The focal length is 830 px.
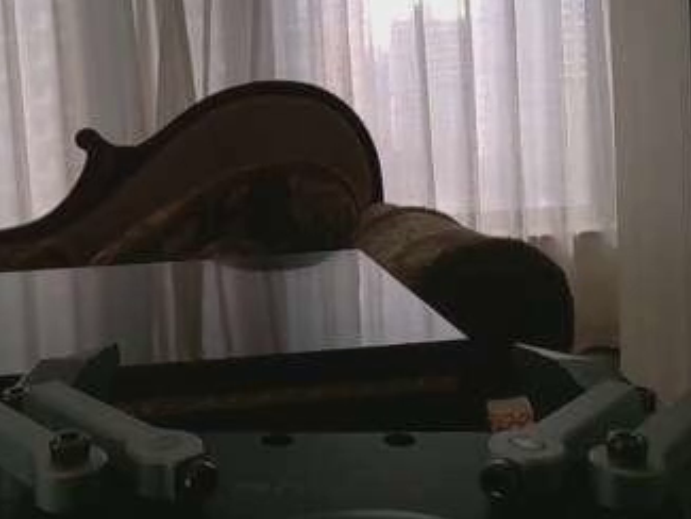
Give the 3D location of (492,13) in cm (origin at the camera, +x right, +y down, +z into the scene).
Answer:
(53.1, -89.3, 298.3)

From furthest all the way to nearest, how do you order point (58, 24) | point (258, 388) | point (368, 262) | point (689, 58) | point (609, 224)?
point (609, 224) → point (58, 24) → point (689, 58) → point (368, 262) → point (258, 388)

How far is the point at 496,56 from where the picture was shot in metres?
3.006

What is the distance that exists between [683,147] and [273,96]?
3.609 feet

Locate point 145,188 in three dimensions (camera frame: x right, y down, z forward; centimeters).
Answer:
(-54.1, -19.4, 221.1)

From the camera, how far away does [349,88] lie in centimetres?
293.4

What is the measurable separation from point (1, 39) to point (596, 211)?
2.249m

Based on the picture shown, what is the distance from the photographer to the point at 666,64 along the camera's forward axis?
2281 millimetres

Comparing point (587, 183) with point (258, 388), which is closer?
point (258, 388)

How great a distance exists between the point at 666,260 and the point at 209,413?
2.024 meters

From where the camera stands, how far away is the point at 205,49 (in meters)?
2.791

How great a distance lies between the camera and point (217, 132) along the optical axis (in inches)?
87.54

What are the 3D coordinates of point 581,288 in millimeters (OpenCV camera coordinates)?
(878, 98, 3220)

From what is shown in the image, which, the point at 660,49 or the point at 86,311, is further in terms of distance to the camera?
the point at 660,49

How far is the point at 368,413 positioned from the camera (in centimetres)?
68.9

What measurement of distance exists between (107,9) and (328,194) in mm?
1206

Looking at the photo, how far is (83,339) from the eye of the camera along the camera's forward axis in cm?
72.2

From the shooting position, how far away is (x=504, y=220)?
3099mm

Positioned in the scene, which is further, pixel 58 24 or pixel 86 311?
pixel 58 24

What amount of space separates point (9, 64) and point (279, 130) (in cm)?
109.2

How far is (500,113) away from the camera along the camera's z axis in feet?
9.968

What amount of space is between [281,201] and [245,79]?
0.950m

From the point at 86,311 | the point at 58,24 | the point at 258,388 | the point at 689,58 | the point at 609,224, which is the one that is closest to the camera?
the point at 258,388
